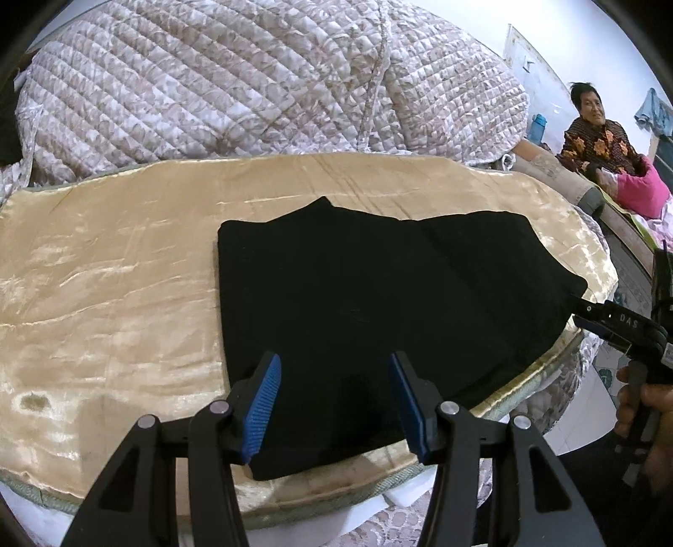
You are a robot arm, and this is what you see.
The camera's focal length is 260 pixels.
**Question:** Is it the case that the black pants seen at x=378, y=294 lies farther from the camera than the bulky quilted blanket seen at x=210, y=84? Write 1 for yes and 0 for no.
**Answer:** 0

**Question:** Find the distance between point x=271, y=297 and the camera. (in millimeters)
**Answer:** Approximately 168 mm.

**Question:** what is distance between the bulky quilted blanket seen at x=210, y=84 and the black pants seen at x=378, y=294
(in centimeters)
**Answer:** Close to 47.2 cm.

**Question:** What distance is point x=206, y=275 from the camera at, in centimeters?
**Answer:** Estimated at 18.5 cm.

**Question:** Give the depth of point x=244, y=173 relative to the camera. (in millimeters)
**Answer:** That's 339 mm.

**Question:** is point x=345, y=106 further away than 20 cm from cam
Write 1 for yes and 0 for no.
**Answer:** 1

